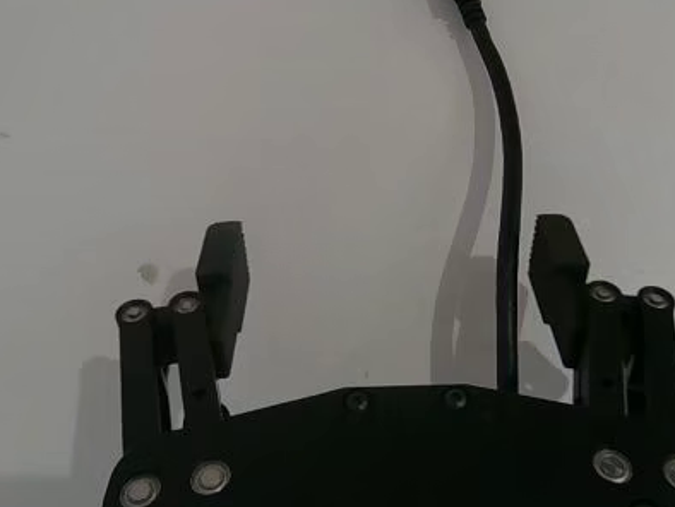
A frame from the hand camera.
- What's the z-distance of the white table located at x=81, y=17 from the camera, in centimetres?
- 23.4 centimetres
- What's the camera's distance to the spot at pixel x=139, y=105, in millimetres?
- 226 millimetres
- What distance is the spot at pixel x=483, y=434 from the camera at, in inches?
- 4.2 inches
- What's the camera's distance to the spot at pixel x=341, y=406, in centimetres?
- 11.3 centimetres
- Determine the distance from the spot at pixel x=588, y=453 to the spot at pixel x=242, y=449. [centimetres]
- 5.3 centimetres
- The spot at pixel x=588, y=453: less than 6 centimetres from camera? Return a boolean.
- false
